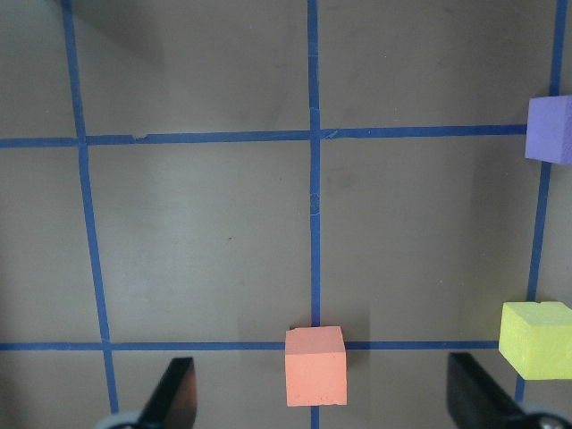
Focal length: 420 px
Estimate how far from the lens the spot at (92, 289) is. 47.2 centimetres
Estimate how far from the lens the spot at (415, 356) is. 47.6 centimetres
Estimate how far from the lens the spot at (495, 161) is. 42.6 centimetres
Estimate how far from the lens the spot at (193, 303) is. 47.1 centimetres
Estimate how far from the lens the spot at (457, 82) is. 41.1 centimetres
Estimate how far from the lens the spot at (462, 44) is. 40.3 centimetres
